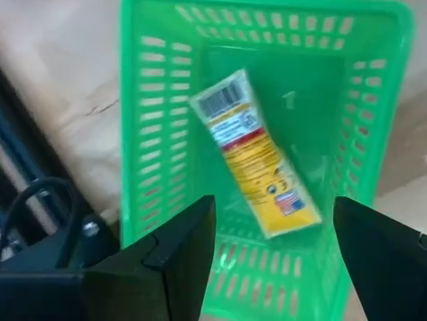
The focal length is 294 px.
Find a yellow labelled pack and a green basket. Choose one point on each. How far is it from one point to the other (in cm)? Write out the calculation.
Yellow labelled pack: at (253, 154), depth: about 15.8 cm
Green basket: at (263, 50), depth: about 16.4 cm
Gap in the image plane: about 5.9 cm
Depth gap = 16.4 - 15.8 = 0.6 cm
Total distance = sqrt(gap in the image plane^2 + depth gap^2) = sqrt(5.9^2 + 0.6^2) = 5.9 cm
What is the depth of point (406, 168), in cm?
16.6
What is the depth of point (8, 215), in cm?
21.7
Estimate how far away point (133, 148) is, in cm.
13.9
